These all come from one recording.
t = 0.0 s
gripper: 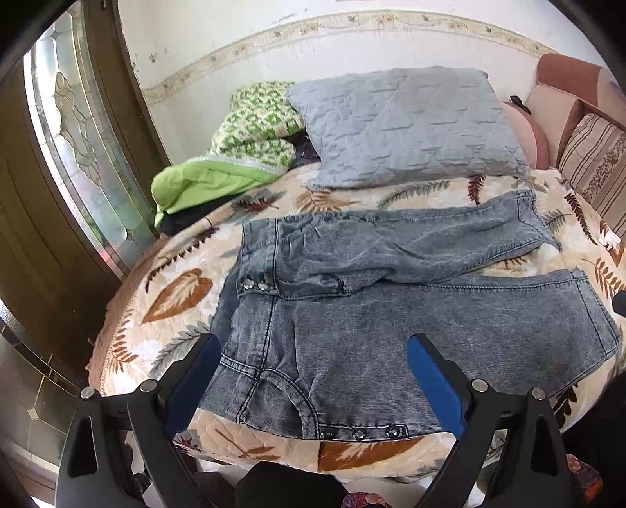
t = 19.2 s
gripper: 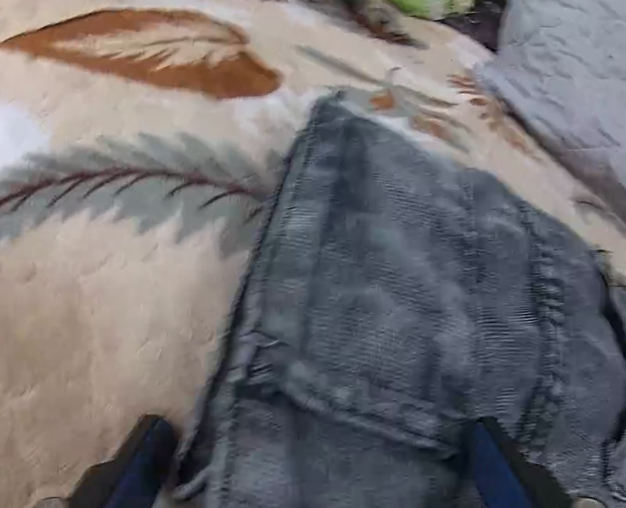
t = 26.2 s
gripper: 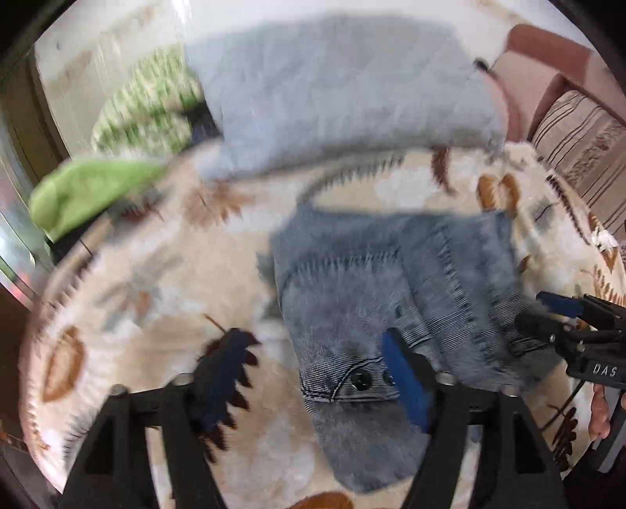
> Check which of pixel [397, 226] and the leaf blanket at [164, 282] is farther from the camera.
leaf blanket at [164, 282]
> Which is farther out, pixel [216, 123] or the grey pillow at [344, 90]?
pixel [216, 123]
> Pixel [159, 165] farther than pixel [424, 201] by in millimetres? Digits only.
58
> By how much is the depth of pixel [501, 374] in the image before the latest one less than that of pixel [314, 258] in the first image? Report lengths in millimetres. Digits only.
240
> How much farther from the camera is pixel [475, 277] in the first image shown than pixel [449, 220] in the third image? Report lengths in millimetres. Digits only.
87
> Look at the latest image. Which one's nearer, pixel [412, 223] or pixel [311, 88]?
pixel [412, 223]
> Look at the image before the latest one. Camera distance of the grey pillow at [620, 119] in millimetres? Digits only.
463
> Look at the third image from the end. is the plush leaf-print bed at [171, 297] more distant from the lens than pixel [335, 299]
yes
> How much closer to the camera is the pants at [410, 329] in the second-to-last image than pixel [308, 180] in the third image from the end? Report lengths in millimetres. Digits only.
483
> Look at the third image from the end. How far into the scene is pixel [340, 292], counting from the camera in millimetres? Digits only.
317
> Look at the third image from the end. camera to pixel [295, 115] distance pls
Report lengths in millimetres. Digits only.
612
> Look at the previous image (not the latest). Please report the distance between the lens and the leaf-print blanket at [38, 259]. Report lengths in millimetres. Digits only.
121
